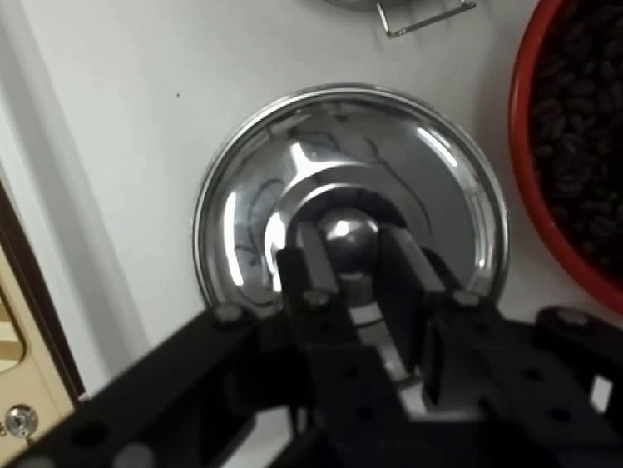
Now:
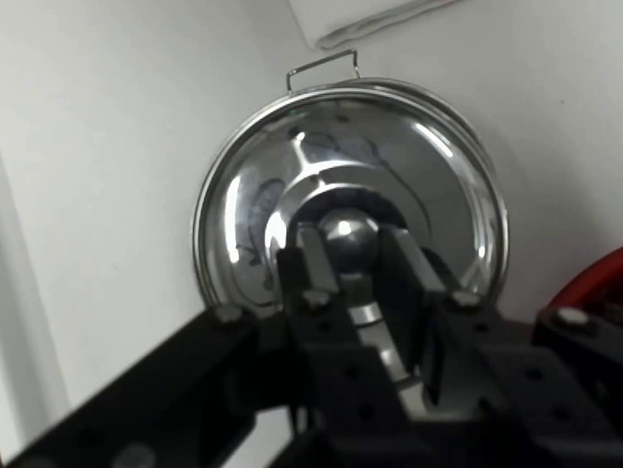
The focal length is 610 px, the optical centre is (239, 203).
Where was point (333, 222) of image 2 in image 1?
moved
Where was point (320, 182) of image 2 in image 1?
moved
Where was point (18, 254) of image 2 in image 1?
out of view
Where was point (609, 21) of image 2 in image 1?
out of view
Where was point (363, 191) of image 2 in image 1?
moved
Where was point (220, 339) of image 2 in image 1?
on the gripper
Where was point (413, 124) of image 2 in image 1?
moved
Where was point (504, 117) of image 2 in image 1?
out of view
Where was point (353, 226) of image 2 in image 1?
moved
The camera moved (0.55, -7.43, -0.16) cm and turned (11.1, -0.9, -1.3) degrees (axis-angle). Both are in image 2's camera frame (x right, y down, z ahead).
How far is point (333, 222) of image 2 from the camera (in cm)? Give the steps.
Match in image 1: it moved, so can't triangulate
Estimated depth ~ 18.1 cm
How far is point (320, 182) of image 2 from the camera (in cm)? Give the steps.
Match in image 1: it moved, so can't triangulate
Estimated depth ~ 19.0 cm
